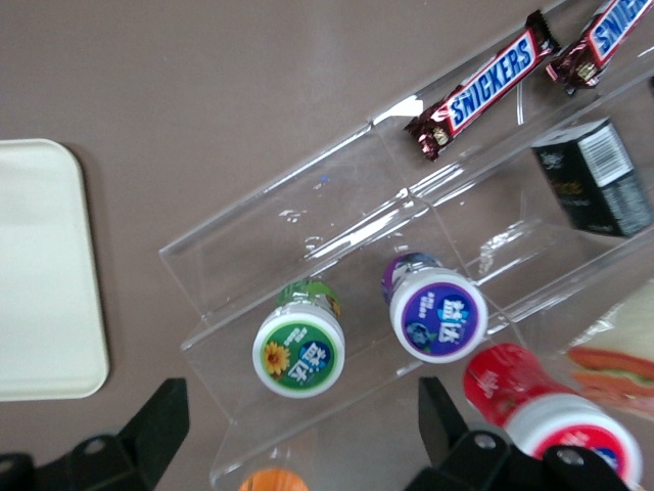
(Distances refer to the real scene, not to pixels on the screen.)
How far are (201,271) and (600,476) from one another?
370 mm

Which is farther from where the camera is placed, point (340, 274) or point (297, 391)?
point (340, 274)

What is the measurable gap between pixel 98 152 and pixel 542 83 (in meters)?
0.430

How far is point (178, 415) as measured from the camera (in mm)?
130

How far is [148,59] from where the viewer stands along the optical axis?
0.371 meters

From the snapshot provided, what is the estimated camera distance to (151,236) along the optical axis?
397 mm

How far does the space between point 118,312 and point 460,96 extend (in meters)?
0.392

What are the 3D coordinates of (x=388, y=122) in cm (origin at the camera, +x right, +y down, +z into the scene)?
(5.5, -11.8, 37.4)

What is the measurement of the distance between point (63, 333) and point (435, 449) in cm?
43.2

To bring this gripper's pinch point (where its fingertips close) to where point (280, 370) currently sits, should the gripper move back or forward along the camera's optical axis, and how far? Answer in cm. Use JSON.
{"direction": "forward", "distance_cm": 7.9}

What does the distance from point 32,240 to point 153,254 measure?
0.410ft

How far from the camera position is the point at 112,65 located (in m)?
0.372

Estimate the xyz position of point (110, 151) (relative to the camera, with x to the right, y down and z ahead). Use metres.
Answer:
(-0.217, -0.093, 0.385)

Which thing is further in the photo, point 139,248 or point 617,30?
point 139,248

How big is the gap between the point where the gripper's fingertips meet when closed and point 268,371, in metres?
0.088

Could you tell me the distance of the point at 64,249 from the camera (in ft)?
1.306

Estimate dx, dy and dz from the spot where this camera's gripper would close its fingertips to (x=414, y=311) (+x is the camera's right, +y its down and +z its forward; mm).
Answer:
(57, -16, 72)

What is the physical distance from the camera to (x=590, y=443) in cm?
17.0

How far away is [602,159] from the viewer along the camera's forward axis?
0.239 metres

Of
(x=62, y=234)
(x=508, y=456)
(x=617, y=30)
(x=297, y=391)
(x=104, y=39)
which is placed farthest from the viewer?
(x=62, y=234)

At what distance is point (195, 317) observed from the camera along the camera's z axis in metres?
0.408

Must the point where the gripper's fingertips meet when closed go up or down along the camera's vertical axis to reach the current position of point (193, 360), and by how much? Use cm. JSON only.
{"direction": "down", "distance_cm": 6.8}

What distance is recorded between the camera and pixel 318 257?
39.6 cm

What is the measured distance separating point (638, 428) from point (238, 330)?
435 millimetres

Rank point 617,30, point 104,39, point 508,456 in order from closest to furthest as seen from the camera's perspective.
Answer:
1. point 508,456
2. point 617,30
3. point 104,39

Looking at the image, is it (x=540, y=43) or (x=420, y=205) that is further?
(x=420, y=205)

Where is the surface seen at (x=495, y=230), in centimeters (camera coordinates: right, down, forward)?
(16.1, -1.5, 38.7)
